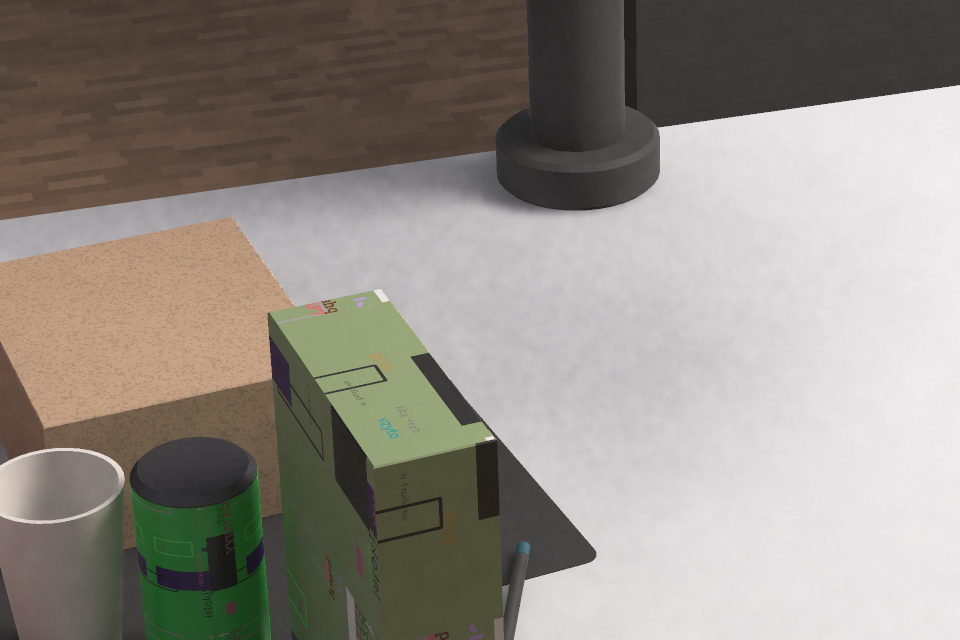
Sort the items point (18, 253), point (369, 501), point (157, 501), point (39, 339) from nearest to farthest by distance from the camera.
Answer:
1. point (369, 501)
2. point (157, 501)
3. point (39, 339)
4. point (18, 253)

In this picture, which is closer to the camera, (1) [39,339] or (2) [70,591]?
(2) [70,591]

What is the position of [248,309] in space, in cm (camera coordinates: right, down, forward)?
(-13.6, -0.6, 175.1)

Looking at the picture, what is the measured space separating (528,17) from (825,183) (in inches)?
9.45

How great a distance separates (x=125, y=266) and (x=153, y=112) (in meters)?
1.87

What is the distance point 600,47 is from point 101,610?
2.059 ft

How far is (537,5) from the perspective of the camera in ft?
6.60

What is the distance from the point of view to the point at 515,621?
161.0 centimetres

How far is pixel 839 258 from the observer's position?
6.490 feet

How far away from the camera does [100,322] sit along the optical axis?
1.74 meters

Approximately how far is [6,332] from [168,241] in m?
0.14

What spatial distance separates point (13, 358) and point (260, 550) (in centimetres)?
23.7

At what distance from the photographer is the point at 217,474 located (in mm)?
1531

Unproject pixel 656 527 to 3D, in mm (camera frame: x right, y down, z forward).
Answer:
(101, 118, 1699)

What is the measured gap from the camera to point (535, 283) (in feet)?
6.43

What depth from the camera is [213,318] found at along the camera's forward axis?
68.61 inches

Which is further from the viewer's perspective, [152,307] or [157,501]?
[152,307]

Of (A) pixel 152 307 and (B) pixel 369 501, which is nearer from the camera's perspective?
(B) pixel 369 501

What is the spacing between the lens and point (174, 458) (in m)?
1.55

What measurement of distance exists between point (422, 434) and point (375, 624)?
99 millimetres

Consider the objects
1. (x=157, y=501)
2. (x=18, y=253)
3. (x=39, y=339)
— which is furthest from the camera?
(x=18, y=253)

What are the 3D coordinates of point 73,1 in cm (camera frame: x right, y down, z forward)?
(-54.1, -42.4, 396.7)

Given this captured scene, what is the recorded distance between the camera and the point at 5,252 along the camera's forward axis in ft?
6.64
